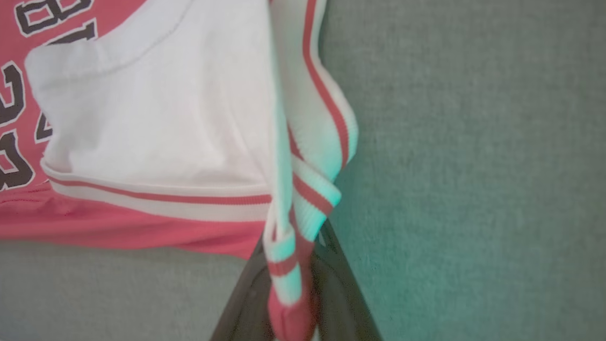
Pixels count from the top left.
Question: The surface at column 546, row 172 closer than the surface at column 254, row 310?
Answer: no

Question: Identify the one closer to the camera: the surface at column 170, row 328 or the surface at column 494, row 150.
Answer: the surface at column 494, row 150

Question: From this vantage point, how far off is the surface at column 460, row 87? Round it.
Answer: 12 cm

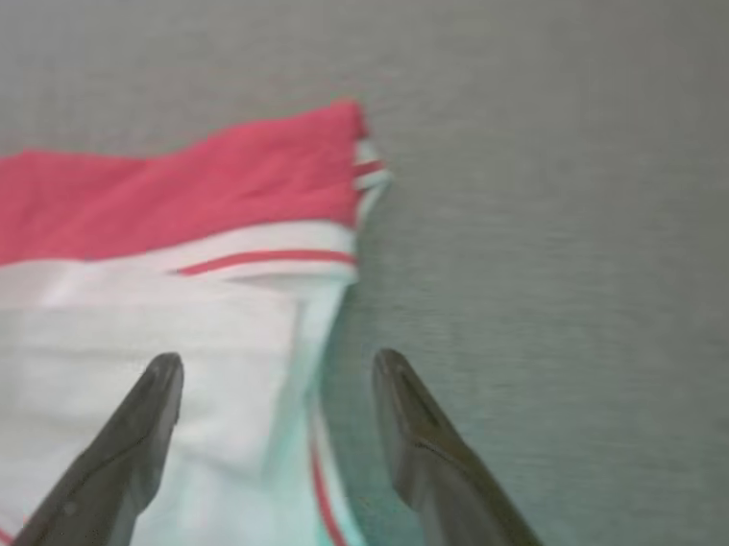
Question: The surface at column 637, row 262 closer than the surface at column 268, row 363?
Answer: no

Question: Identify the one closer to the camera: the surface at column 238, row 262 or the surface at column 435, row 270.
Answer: the surface at column 238, row 262

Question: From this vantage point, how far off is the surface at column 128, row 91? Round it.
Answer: 21 cm

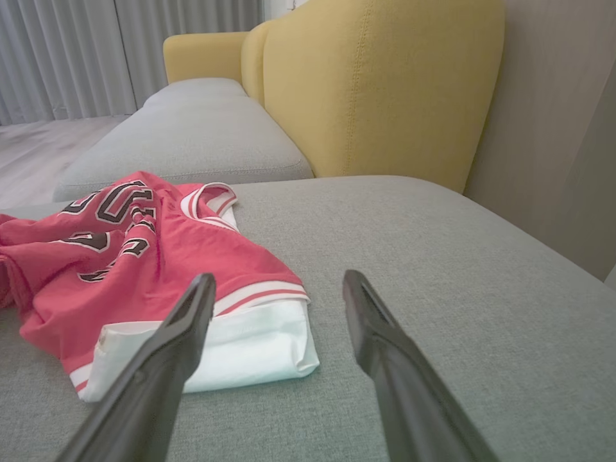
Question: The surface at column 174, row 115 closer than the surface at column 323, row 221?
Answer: no

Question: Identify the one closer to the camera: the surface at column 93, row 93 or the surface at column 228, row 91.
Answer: the surface at column 228, row 91

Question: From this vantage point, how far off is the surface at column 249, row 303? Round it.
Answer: 22 cm

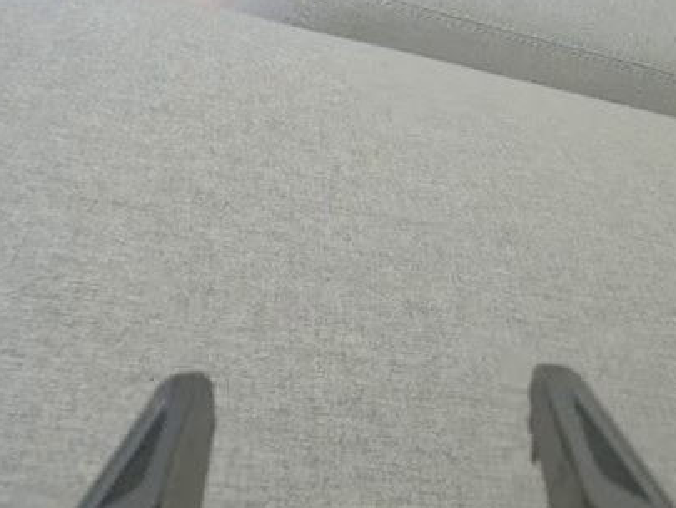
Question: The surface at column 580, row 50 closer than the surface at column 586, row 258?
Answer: no

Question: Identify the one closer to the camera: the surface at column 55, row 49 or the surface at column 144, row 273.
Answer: the surface at column 144, row 273

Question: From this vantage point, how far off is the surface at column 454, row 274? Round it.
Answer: 27 cm

